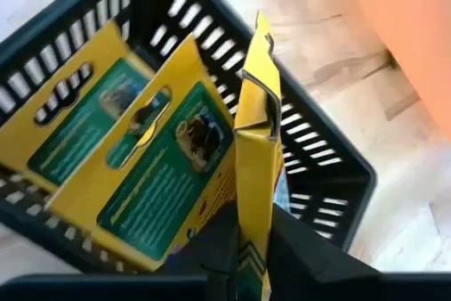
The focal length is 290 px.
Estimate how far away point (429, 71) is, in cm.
24.1
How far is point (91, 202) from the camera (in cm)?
9.8
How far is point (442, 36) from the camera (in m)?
0.215
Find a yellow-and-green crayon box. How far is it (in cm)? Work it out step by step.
Pixel: (144, 203)
Opposite edges: (103, 245), (222, 102)
Apparent span = √((222 − 103)² + (245 − 102)²) = 186 px
True span ≈ 7.4 cm
Depth = focal length × true span / apparent span = 290 × 7.4 / 186 = 11.5 cm
